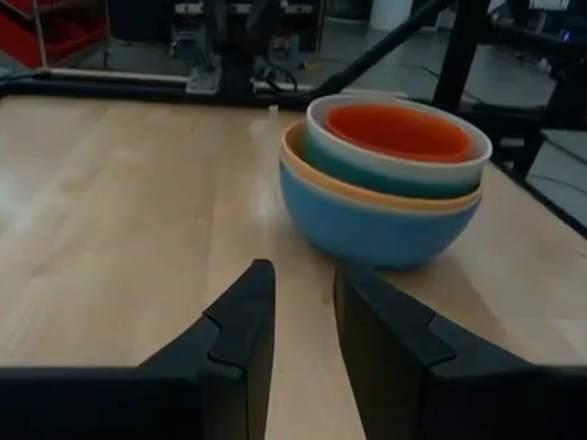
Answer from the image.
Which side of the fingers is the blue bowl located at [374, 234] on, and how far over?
67 millimeters to the right

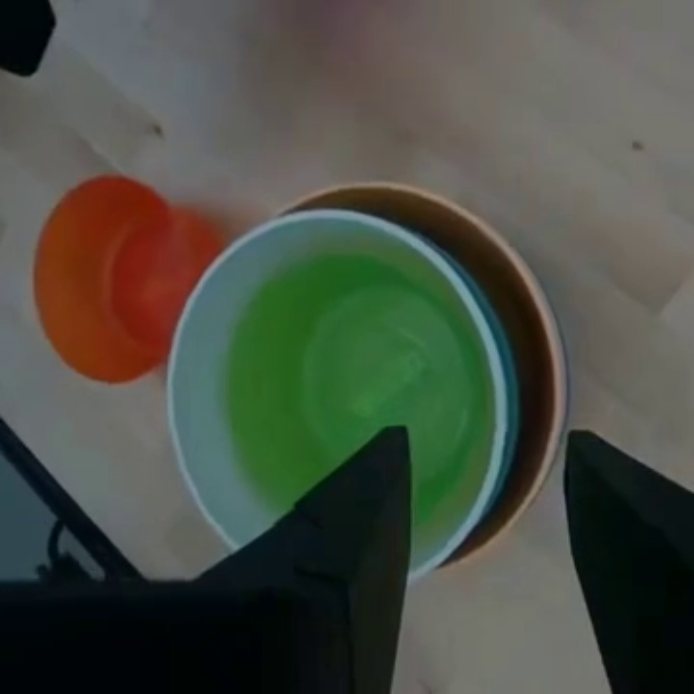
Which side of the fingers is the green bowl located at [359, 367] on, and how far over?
42 millimeters to the left

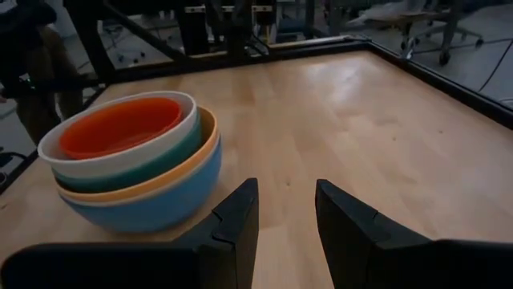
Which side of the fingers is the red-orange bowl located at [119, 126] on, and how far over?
176 millimeters to the left

